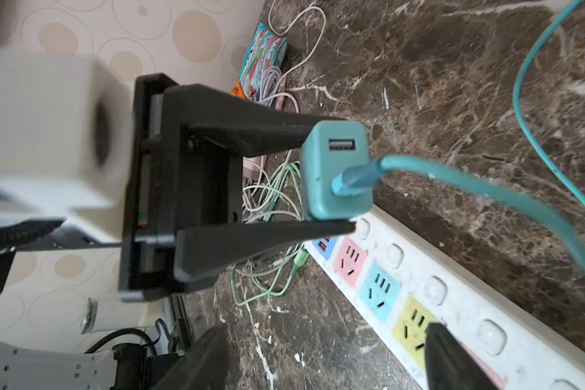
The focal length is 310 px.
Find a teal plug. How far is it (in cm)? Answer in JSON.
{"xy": [336, 145], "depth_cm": 13.5}
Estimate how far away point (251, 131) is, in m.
0.15
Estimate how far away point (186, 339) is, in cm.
60.9
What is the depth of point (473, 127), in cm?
25.6
